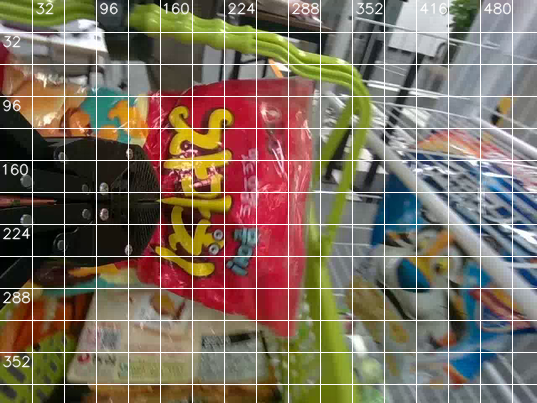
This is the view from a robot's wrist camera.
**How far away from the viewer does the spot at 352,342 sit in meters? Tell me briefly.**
The spot at 352,342 sits 0.674 m from the camera.

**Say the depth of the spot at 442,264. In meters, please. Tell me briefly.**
The depth of the spot at 442,264 is 0.388 m.

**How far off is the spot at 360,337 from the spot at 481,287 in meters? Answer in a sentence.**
The distance of the spot at 481,287 from the spot at 360,337 is about 0.403 m.

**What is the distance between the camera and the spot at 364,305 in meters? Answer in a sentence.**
The estimated depth of the spot at 364,305 from the camera is 0.475 m.

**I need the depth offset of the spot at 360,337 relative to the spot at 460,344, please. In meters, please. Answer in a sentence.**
The camera's distance to the spot at 360,337 is greater than its distance to the spot at 460,344 by 0.337 m.

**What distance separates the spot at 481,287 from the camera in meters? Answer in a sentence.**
The distance between the camera and the spot at 481,287 comes out to 0.348 m.

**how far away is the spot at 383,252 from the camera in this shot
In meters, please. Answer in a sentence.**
Seen from the camera, the spot at 383,252 lies at a depth of 0.463 m.

